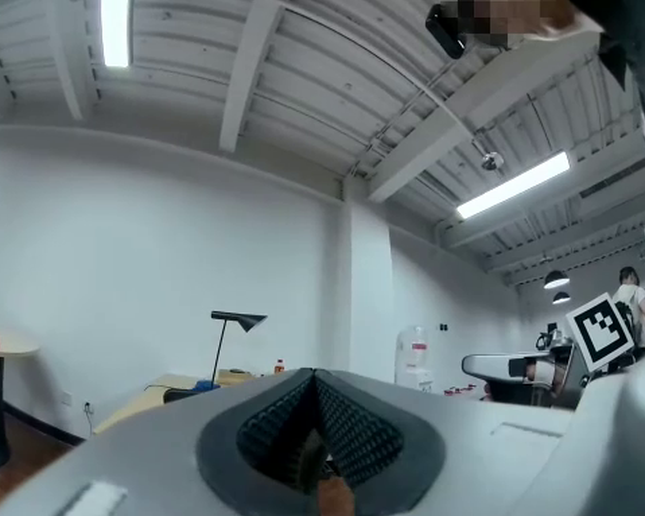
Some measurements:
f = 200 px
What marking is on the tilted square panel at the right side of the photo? It has a black and white blocky pattern, like a printed square marker, with a white border.
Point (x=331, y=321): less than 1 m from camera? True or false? False
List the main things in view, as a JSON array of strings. ["desk lamp", "ceiling lights", "ceiling beams", "white wall", "tables", "black and white square marker", "person", "gripper", "hanging lamps"]
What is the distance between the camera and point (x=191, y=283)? Roughly 1.42 m
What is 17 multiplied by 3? 17 multiplied by 3 is 51.
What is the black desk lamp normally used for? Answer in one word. Lighting
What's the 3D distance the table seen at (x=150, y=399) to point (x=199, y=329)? Roughly 0.77 m
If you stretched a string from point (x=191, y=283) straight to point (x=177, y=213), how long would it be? Roughly 0.65 m
